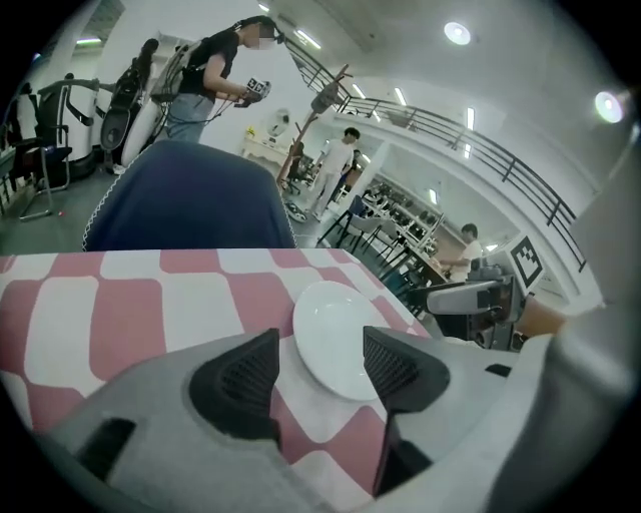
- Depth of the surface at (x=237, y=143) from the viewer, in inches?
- approximately 84.1 in
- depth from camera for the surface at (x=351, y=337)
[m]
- approximately 0.172 m
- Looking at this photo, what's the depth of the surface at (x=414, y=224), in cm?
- approximately 326.7 cm
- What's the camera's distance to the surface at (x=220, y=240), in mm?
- approximately 272 mm
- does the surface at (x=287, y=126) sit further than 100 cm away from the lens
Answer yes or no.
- yes
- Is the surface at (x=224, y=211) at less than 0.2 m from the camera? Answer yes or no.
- no
